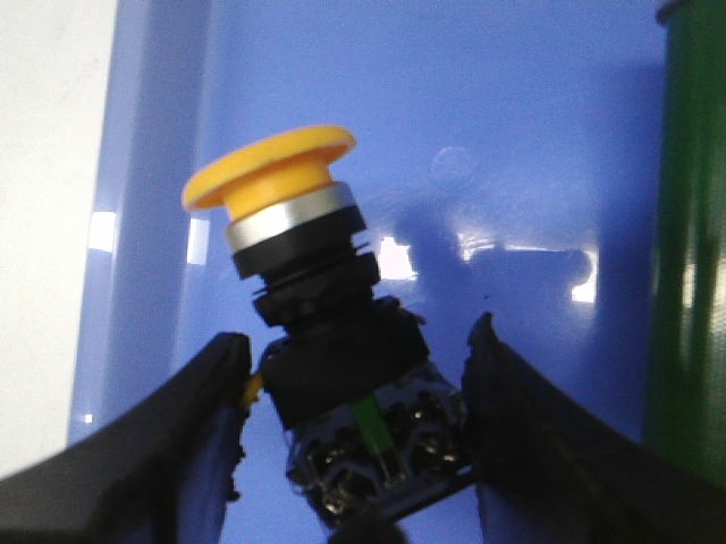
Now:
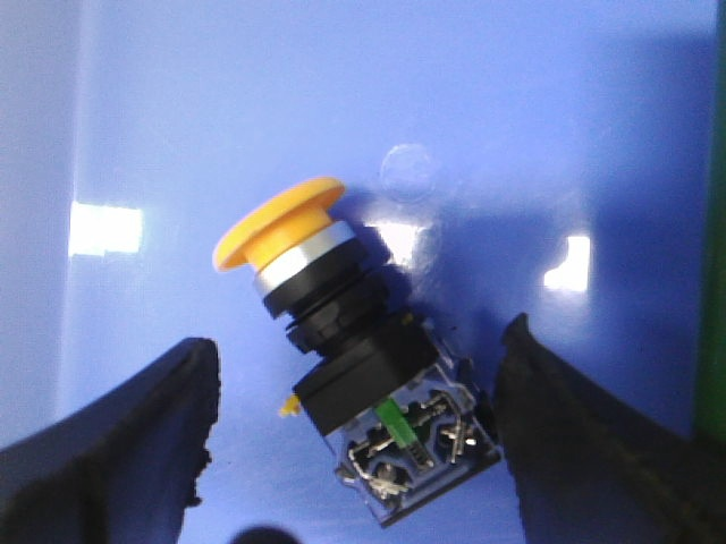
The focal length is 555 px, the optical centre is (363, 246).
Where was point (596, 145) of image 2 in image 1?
[597, 151]
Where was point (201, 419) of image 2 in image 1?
on the gripper
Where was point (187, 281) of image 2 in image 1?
hidden
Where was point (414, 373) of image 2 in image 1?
moved
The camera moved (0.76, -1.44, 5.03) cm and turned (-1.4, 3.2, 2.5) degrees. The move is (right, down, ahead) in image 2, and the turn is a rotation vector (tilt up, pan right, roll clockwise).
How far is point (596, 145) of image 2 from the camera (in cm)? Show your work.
Same point in image 1: (597, 151)
Lens distortion: small
With the camera's turn undone = (597, 151) rotated by (1.4, -3.2, -2.5) degrees = (558, 130)
Parallax in x = 558 − 596 = -38 px
Pixels from centre = 558 − 363 = 195 px
Depth = (focal length × move right − pixels from centre × move ahead) ÷ parallax = (555 × 0.76 − 195 × 5.03) ÷ (-38) = (421.8 − 980.85) ÷ (-38) = -559.05 ÷ (-38) = 14.7 cm
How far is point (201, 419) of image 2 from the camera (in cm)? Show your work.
Same point in image 1: it moves with the camera, so can't triangulate
Depth ≈ 10.7 cm
